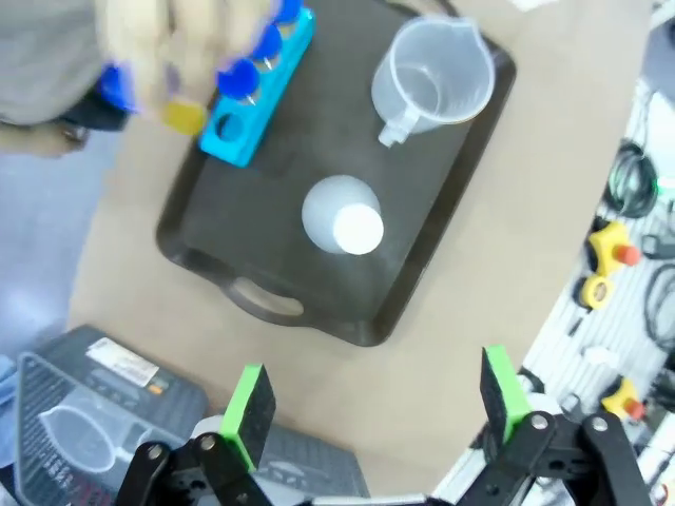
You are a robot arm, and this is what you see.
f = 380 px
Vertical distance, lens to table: 425 mm
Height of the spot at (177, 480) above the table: 349 mm
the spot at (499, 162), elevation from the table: 0 mm
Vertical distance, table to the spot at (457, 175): 19 mm
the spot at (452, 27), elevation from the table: 114 mm
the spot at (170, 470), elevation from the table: 348 mm
